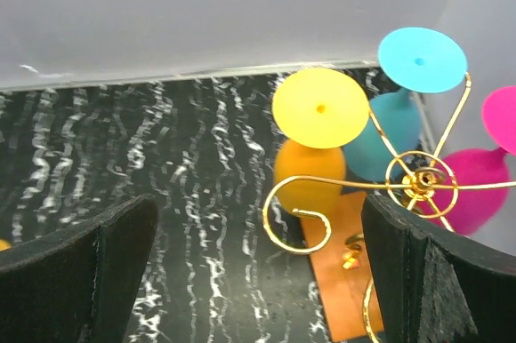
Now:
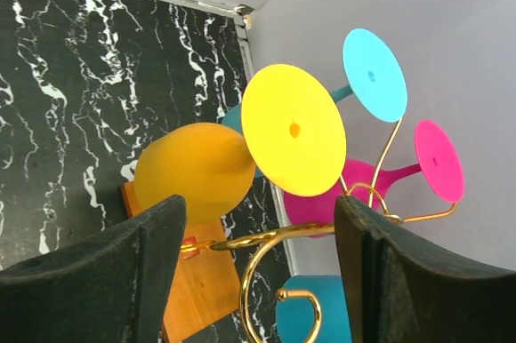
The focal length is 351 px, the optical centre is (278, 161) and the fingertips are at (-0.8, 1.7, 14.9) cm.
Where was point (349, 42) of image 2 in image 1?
[385, 44]
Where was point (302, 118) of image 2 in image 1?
[326, 100]
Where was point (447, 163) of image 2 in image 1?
out of view
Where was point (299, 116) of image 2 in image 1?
[323, 99]
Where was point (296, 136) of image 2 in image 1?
[323, 112]
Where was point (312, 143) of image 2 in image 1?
[336, 115]
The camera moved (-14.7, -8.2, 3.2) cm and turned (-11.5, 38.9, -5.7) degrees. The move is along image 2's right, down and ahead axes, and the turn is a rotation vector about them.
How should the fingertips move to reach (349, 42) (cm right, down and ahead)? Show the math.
In image 1: (385, 44)
Lens distortion: small
With the camera's turn undone = (385, 44) rotated by (11.5, -38.9, 5.7) degrees = (152, -47)
Disparity in x = 152 - 349 = -197 px
Pixels from centre = 152 - 278 = -126 px
Depth = (focal length * move right - pixels from centre * move ahead) / disparity = (351 * (-14.7) - (-126) * 3.2) / (-197) = (-5159.7 - (-403.2)) / (-197) = -4756.5 / (-197) = 24.1 cm
Right of the camera = (x - centre x) * depth / focal length = (349 - 278) * 24.1 / 351 = 4.9 cm
Down from the camera = (y - centre y) * depth / focal length = (42 - 161) * 24.1 / 351 = -8.2 cm
Offset = (right, down, depth) - fingertips = (4.9, -8.2, 24.1) - (-0.8, 1.7, 14.9) = (5.7, -9.9, 9.2) cm
Between the fingers? no
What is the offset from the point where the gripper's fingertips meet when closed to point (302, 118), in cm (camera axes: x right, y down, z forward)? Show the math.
In image 1: (326, 100)
Lens distortion: small
With the camera's turn undone = (326, 100) rotated by (11.5, -38.9, 5.7) degrees = (73, -3)
Disparity in x = 73 - 302 = -229 px
Pixels from centre = 73 - 278 = -205 px
Depth = (focal length * move right - pixels from centre * move ahead) / disparity = (351 * (-14.7) - (-205) * 3.2) / (-229) = (-5159.7 - (-656)) / (-229) = -4503.7 / (-229) = 19.7 cm
Right of the camera = (x - centre x) * depth / focal length = (302 - 278) * 19.7 / 351 = 1.3 cm
Down from the camera = (y - centre y) * depth / focal length = (118 - 161) * 19.7 / 351 = -2.4 cm
Offset = (right, down, depth) - fingertips = (1.3, -2.4, 19.7) - (-0.8, 1.7, 14.9) = (2.1, -4.1, 4.8) cm
Between the fingers? no
